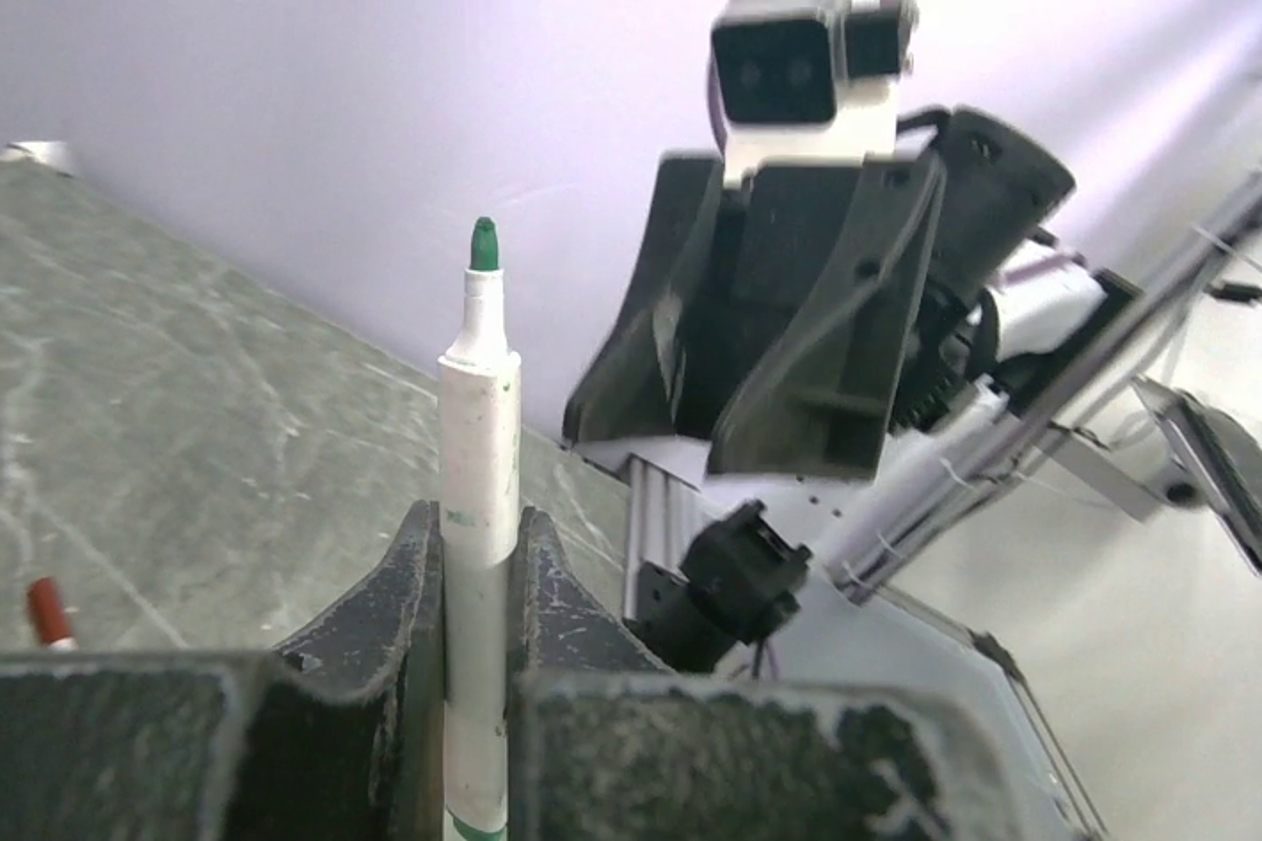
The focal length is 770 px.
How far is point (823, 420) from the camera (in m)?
0.229
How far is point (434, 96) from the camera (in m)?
0.740
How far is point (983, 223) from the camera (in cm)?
29.3
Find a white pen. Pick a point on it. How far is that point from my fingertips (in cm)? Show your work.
Where the fingertips would meet: pixel (492, 521), depth ≈ 14.9 cm
White pen: pixel (479, 447), depth ≈ 10.9 cm
Forward = object depth − fingertip depth = 10.9 − 14.9 = -4.0 cm
Right of the fingertips ≈ 0.0 cm
Down from the fingertips ≈ -1.5 cm
Total distance = √(forward² + right² + down²) = √((-4.0)² + 0.0² + (-1.5)²) = 4.3 cm
